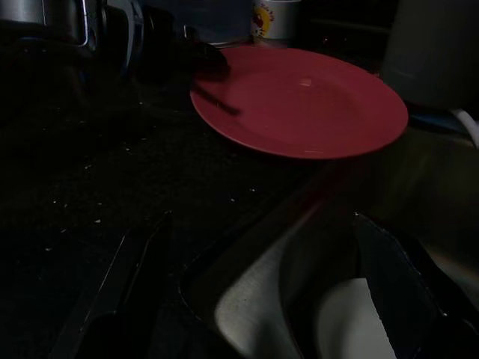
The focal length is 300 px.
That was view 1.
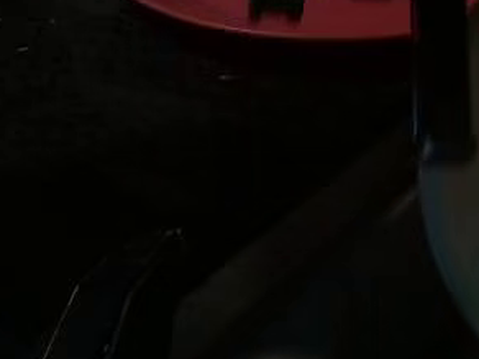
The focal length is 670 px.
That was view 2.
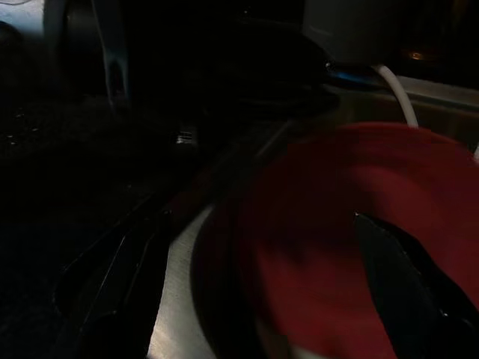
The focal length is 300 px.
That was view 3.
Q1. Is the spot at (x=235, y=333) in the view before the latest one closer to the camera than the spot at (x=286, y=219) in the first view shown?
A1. yes

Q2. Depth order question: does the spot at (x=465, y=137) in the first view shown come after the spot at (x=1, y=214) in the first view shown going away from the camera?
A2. yes

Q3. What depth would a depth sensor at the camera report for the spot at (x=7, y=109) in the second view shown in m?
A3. 0.240 m

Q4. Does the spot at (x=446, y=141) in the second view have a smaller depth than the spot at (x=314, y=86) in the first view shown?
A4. yes

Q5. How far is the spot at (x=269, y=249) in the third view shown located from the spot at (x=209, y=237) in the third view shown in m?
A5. 0.044 m

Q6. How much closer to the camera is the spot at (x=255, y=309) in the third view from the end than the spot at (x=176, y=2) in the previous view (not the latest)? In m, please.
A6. 0.098 m

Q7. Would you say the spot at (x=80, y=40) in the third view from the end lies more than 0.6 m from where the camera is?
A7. no

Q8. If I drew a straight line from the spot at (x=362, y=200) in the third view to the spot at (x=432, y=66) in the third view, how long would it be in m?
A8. 0.233 m

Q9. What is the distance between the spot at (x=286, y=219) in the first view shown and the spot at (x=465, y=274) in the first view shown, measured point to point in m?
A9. 0.314 m

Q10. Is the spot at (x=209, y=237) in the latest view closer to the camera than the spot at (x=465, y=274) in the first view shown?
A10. yes

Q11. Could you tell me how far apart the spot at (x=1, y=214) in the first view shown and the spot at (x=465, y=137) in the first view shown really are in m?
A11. 0.455 m

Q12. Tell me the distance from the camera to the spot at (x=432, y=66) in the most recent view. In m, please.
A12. 0.350 m

